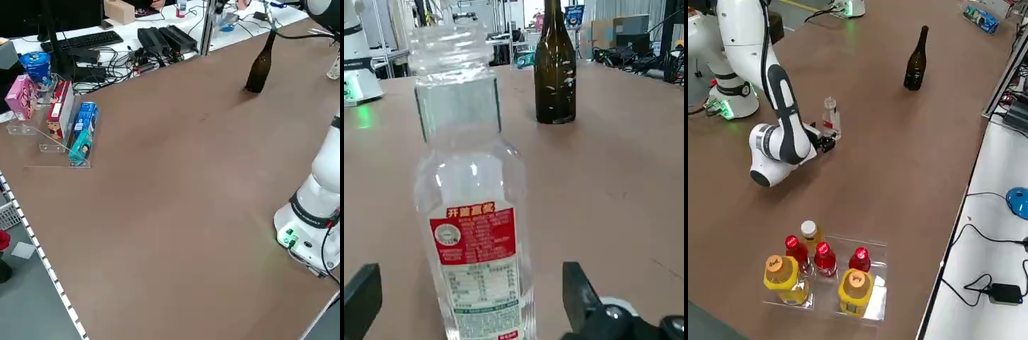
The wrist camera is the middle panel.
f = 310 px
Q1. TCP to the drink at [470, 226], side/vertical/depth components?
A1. Left 0.2 cm, up 2.1 cm and back 0.5 cm.

